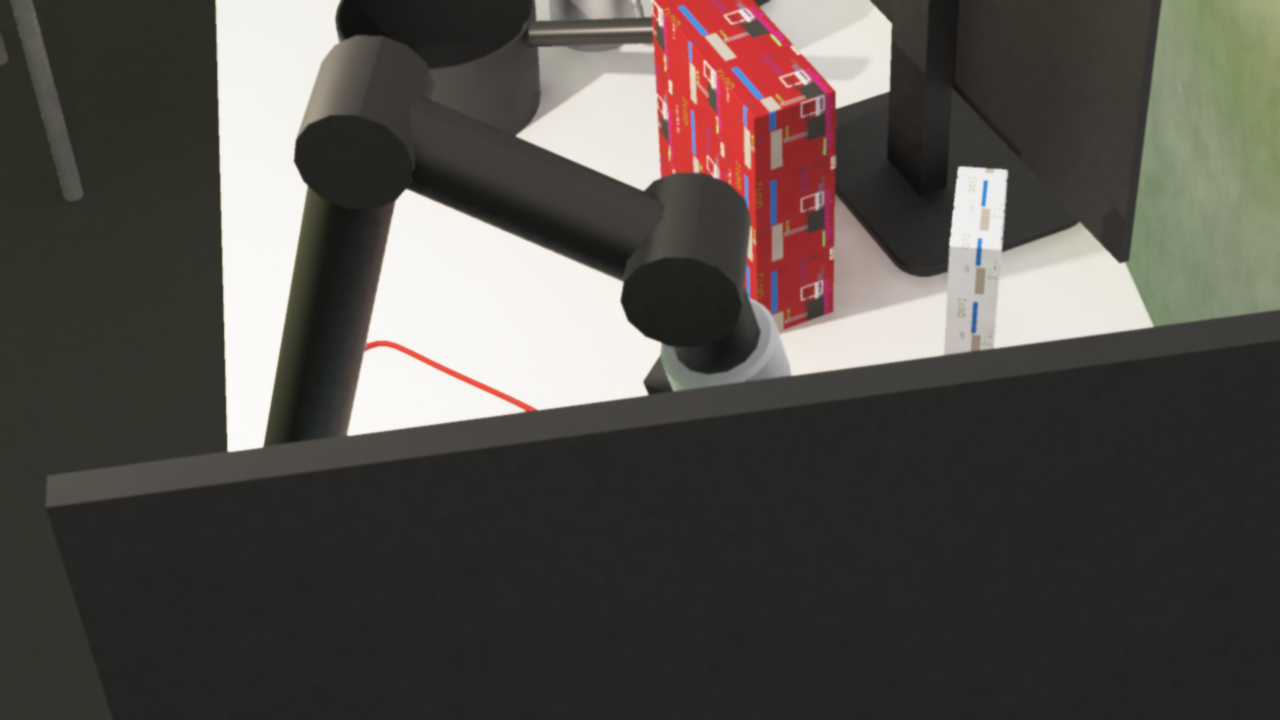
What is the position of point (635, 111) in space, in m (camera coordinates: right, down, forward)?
(-0.004, -0.214, 2.055)

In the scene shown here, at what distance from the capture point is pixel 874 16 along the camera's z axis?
2.140 meters

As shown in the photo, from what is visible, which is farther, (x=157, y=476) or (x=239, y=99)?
(x=239, y=99)

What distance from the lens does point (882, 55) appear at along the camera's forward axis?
209.7cm

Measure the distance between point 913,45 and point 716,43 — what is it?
0.186m

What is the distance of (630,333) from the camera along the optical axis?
185.0 cm

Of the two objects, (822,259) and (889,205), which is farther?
(889,205)

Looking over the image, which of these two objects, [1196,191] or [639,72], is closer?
[639,72]

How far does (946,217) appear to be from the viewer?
191.8 cm

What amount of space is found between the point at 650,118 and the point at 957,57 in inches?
12.11

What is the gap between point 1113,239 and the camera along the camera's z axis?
1.716 metres

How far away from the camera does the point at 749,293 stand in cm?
182.0

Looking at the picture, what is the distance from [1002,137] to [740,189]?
218mm

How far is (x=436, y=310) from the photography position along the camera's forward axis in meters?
1.880

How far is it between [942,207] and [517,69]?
0.374 m

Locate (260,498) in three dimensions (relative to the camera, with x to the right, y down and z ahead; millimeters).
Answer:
(-171, 63, 1076)

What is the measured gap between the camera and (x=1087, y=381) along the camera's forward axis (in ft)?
3.617

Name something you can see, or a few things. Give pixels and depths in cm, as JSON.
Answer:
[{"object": "box", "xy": [753, 141], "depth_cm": 170.7}]
